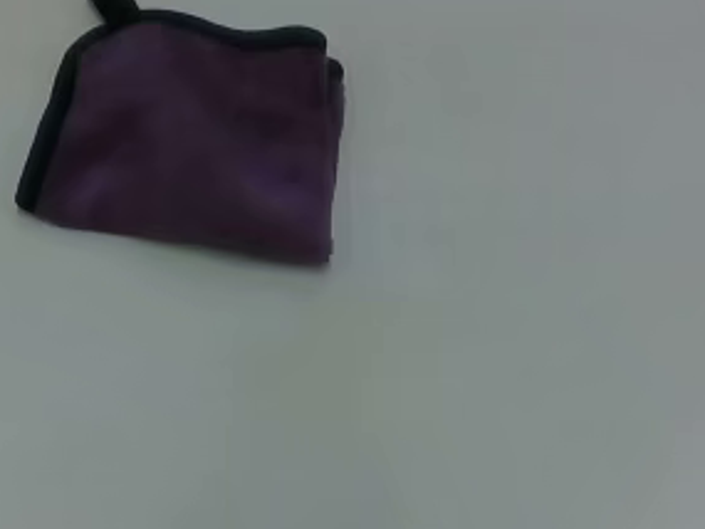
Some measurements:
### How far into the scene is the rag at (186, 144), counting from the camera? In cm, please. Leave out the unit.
59.3

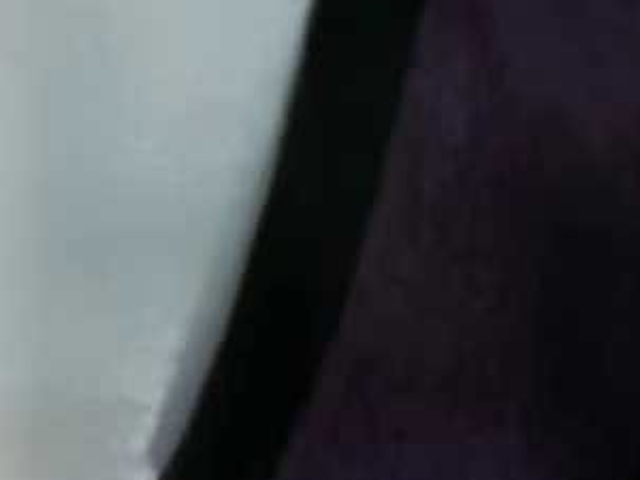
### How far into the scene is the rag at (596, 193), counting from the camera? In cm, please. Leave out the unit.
11.1

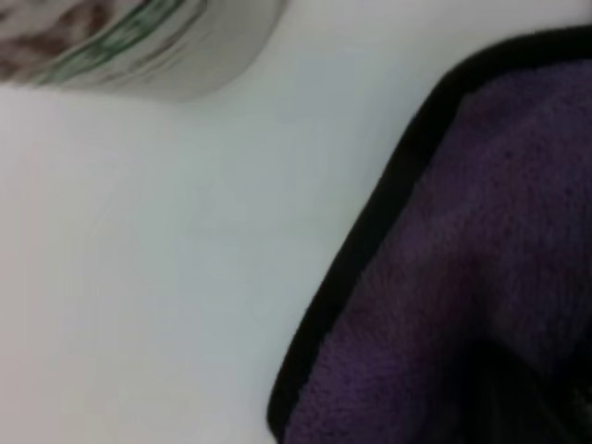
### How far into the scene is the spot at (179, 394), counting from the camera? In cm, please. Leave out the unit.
17.1

